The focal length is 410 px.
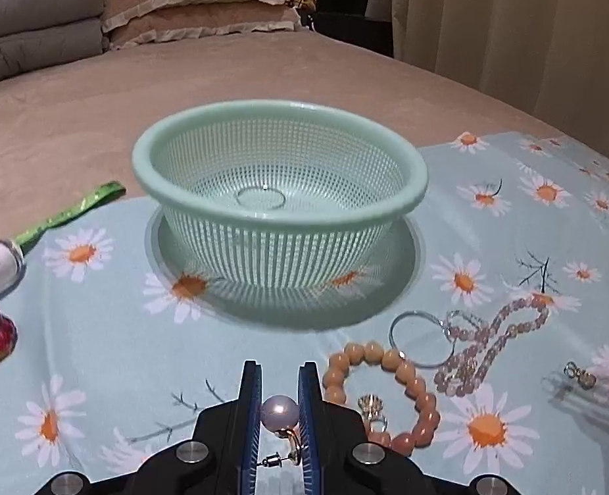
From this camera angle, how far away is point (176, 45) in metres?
1.086

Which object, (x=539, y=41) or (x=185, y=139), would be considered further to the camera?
(x=539, y=41)

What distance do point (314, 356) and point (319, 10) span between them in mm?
1928

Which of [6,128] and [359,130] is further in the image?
[6,128]

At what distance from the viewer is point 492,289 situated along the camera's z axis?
0.985 feet

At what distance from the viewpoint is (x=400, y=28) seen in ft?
5.187

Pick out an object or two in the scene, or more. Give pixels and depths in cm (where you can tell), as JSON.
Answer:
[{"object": "green basket", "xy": [172, 162], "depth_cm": 31.0}, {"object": "orange bead bracelet", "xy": [409, 399]}, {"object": "small gold earring", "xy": [581, 376], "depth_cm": 22.7}, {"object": "pink bead necklace", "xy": [494, 337]}, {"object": "silver hoop", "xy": [416, 337]}, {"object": "pearl earring", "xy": [279, 413], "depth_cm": 11.4}]

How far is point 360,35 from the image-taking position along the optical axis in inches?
65.19

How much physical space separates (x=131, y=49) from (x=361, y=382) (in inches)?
48.96

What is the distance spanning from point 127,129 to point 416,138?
1.266 feet

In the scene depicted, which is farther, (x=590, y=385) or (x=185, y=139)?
(x=185, y=139)

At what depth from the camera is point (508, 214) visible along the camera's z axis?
0.373 meters

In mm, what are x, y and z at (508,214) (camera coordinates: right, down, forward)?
(206, -35, 373)

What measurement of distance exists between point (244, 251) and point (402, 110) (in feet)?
1.556

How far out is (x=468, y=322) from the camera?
269 millimetres

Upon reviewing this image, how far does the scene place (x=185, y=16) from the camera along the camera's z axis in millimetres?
1187

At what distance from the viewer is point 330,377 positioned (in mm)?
217

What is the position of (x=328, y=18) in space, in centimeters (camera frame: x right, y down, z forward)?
(11.9, -100.3, 157.1)
